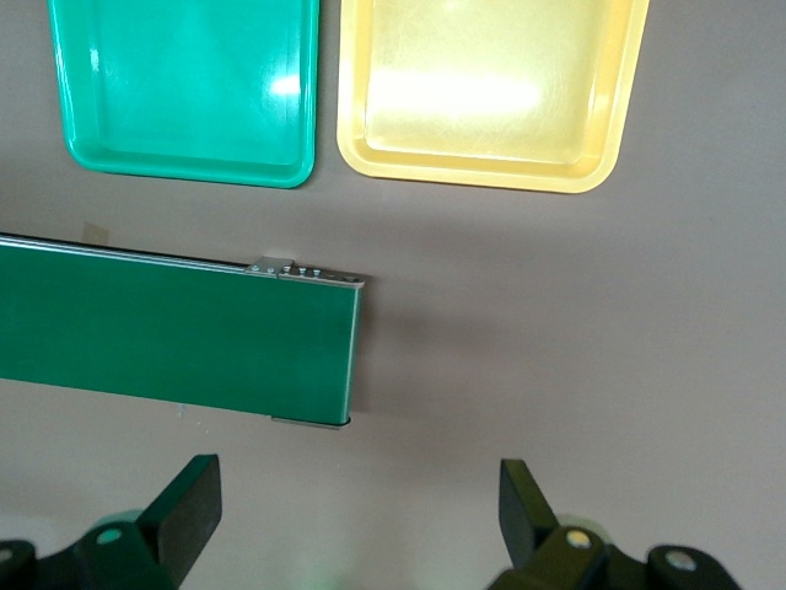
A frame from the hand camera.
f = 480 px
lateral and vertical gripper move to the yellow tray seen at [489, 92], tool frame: 4.1in to the right; 8.7in up.
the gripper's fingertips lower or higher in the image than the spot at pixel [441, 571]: Higher.
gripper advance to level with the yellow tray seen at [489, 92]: 12.5in.
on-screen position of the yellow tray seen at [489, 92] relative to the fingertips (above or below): Above.
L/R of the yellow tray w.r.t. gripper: Right.
